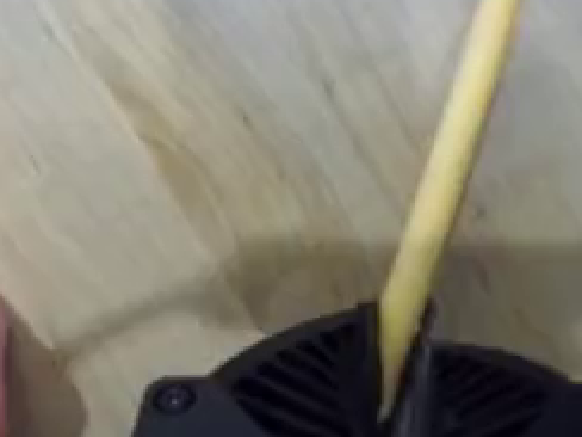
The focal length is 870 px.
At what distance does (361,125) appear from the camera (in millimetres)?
226

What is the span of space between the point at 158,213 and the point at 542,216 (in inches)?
3.92

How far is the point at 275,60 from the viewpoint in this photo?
22.7 cm

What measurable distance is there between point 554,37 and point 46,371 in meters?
0.157

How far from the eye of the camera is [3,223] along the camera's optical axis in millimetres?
230

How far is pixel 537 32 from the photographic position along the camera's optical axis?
22.4 cm

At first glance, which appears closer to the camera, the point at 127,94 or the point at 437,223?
the point at 437,223

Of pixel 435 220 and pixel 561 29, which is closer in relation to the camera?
pixel 435 220

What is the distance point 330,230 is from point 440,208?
0.120 ft

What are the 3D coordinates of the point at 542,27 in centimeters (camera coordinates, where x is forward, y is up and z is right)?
(22.4, 5.0, 6.5)

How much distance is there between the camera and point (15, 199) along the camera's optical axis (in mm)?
230

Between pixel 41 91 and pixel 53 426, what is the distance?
85 mm

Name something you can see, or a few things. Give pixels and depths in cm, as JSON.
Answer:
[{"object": "yellow-tan pen", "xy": [449, 173], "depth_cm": 20.2}]

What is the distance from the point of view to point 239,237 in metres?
0.228

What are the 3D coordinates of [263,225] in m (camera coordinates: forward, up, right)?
(0.227, -0.002, -0.007)

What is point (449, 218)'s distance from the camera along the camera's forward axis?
201 millimetres

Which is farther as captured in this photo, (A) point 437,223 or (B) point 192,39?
(B) point 192,39

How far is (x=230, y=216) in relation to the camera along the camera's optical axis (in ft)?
0.747
